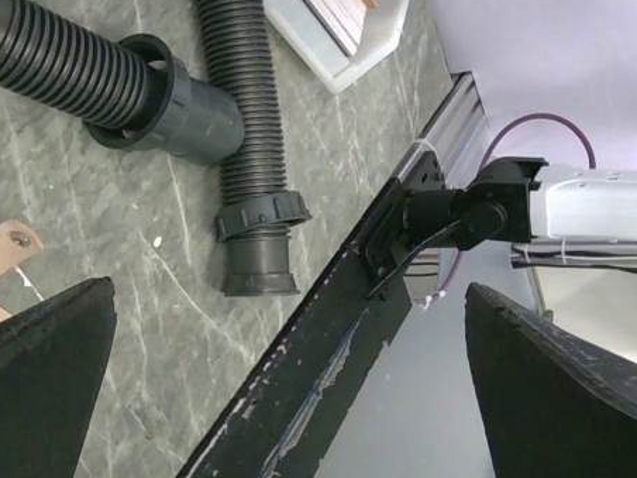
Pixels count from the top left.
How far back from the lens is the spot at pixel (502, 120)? 86.7 cm
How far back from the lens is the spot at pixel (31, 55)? 28.7 cm
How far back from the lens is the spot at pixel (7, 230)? 32.2 cm
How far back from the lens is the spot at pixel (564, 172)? 56.3 cm
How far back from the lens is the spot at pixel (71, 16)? 35.5 cm
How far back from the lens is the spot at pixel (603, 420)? 7.9 cm
